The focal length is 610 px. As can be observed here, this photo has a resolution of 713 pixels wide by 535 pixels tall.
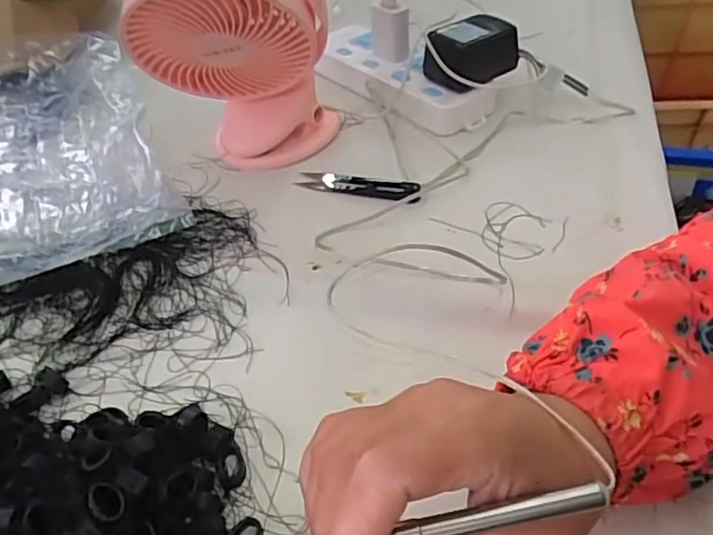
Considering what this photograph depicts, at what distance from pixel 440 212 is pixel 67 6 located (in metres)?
0.463

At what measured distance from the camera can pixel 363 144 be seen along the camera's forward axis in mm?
529

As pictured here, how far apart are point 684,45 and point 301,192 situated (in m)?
1.441

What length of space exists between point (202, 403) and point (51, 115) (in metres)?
0.366

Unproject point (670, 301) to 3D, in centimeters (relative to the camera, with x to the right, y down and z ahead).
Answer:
(14.2, 1.6, 27.7)

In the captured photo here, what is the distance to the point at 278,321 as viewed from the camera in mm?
387

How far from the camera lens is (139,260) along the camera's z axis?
41.8 centimetres

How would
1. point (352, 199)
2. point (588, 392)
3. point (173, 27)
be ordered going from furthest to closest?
1. point (352, 199)
2. point (173, 27)
3. point (588, 392)

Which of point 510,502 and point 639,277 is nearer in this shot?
point 510,502

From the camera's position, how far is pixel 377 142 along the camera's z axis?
526 millimetres

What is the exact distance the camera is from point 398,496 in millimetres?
185

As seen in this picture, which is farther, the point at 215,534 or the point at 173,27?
the point at 173,27

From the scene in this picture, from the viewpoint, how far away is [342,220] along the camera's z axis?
0.454m

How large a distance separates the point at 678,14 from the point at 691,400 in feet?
4.965

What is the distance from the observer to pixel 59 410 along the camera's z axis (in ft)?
1.163

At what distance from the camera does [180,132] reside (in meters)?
0.530

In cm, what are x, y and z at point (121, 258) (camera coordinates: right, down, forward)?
(-16.4, -0.6, 41.9)

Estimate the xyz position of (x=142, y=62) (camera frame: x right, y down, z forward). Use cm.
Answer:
(-15.9, -15.3, 45.0)

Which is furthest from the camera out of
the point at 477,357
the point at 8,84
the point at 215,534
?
the point at 8,84

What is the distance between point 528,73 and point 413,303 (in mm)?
308

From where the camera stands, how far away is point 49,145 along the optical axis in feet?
1.762

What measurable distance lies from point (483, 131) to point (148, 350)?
34.0 cm

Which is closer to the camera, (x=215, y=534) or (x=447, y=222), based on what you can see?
(x=215, y=534)
